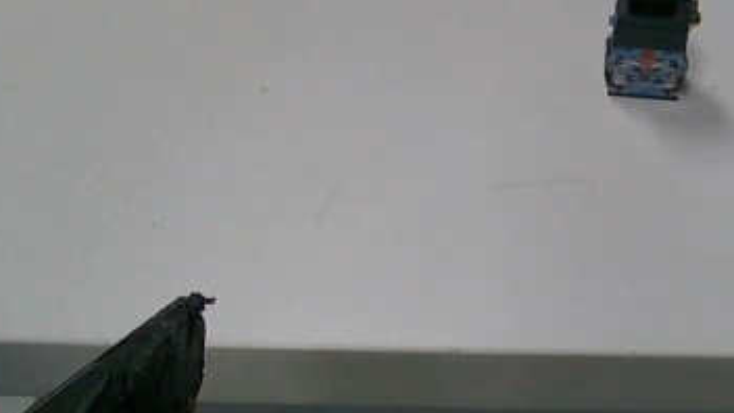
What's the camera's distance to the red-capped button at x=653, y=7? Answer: 34.8cm
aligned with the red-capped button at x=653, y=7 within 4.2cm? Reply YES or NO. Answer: NO
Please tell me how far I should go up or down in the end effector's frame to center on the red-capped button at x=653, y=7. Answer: down by 5.7cm
